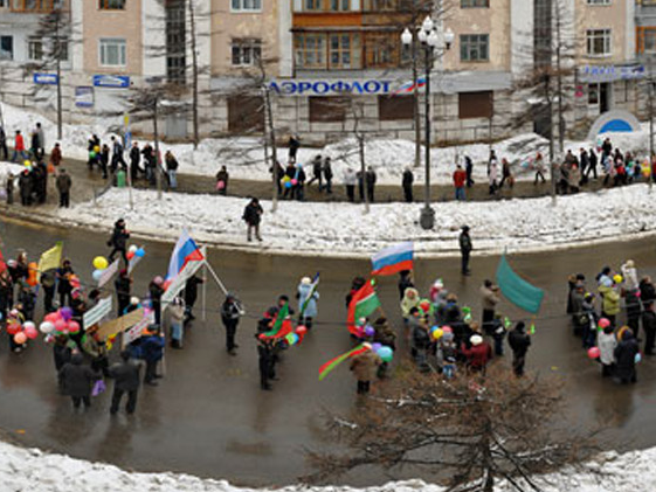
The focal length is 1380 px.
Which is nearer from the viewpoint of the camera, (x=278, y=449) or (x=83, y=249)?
(x=278, y=449)

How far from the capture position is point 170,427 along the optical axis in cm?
2100

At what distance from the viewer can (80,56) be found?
185ft

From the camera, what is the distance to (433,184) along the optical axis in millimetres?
44142

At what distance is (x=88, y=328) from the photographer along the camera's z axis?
2321cm

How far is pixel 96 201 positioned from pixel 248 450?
61.2 ft

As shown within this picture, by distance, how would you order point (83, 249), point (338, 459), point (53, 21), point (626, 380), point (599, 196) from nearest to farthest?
point (338, 459) → point (626, 380) → point (83, 249) → point (599, 196) → point (53, 21)

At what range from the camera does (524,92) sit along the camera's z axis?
56.0m

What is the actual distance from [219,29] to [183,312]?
30095 millimetres

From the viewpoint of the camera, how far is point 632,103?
61.6 metres

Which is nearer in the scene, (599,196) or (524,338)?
(524,338)

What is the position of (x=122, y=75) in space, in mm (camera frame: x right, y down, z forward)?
(-8307, -6887, 55205)

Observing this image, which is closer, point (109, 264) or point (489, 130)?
point (109, 264)

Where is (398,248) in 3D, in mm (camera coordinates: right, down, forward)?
(1578, 47, 31192)

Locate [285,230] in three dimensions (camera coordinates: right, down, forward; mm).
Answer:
(-1087, -395, 35367)

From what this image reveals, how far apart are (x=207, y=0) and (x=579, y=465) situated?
39845 mm

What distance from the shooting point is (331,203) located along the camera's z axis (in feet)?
125

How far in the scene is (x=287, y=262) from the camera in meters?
33.0

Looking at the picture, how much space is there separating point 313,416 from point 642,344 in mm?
7453

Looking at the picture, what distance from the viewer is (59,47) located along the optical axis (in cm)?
5253

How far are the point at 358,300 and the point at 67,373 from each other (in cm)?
618

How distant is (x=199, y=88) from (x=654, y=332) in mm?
30745

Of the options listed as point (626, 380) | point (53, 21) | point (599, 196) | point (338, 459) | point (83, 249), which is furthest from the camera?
point (53, 21)
